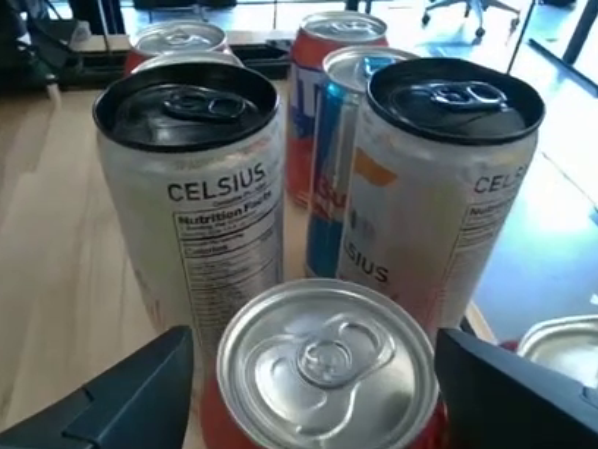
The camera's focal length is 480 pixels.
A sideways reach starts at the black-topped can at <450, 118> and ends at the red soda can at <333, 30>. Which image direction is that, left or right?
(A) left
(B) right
(A) left

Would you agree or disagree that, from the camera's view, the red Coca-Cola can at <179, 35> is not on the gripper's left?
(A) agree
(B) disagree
(B) disagree

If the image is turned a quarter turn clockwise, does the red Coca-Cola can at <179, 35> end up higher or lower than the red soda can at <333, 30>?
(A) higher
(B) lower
(A) higher

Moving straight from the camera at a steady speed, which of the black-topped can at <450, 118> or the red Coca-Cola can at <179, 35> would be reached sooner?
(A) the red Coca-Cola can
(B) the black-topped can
(B) the black-topped can

